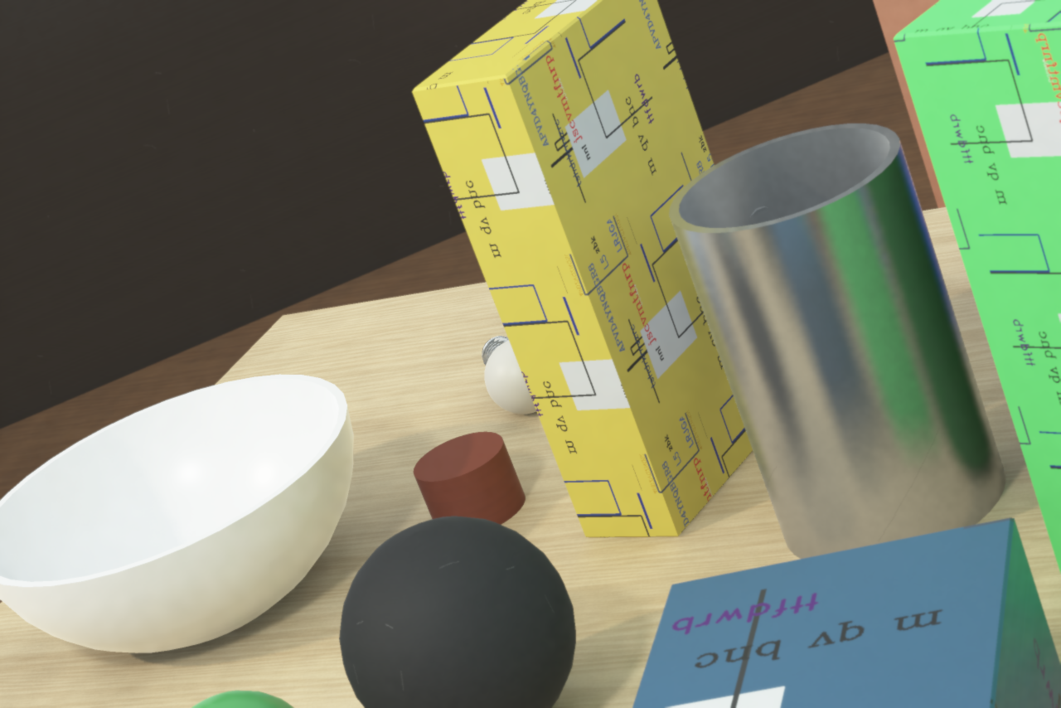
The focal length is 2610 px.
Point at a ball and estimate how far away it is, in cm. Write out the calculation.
Location: (457, 620)
Edges: (342, 611), (573, 611)
Size in pixels = 573 − 342 = 231 px
True size ≈ 6.4 cm
Distance = focal length × true size / size in pixels = 2610 × 6.4 / 231 = 72.3 cm
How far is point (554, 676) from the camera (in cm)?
71.9
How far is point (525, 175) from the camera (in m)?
0.774
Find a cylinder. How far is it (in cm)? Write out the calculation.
Location: (470, 478)
Edges: (425, 502), (513, 467)
Size in pixels = √((513 − 425)² + (502 − 467)²) = 95 px
True size ≈ 3.2 cm
Distance = focal length × true size / size in pixels = 2610 × 3.2 / 95 = 87.9 cm
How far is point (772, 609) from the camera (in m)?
0.628
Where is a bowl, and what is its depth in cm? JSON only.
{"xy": [173, 501], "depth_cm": 93.7}
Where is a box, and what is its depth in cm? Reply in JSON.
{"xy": [593, 250], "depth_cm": 78.9}
